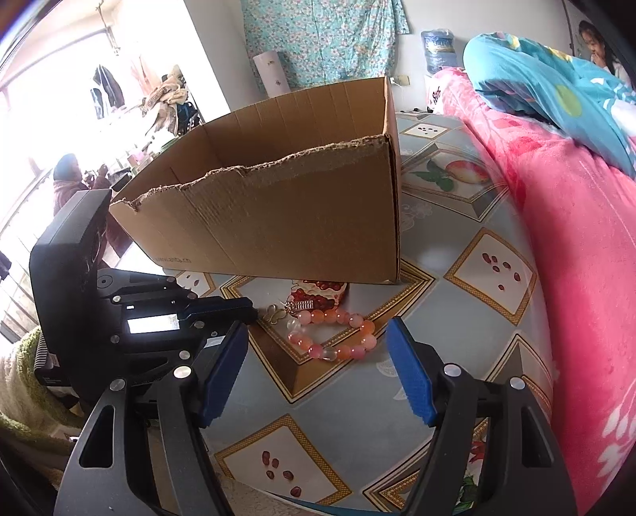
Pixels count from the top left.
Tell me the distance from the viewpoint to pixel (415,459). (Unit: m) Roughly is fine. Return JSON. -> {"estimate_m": 0.09}
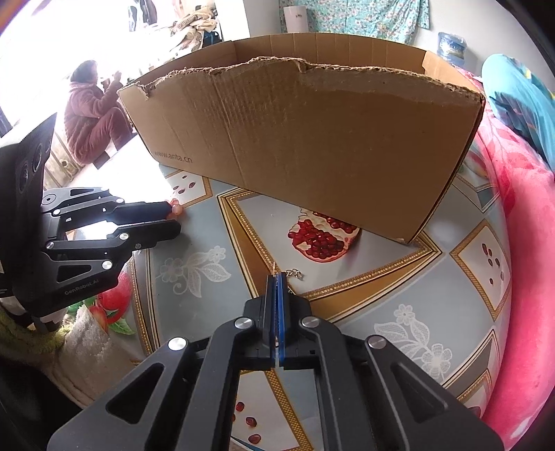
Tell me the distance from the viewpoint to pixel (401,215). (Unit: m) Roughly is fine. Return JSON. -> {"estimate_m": 0.11}
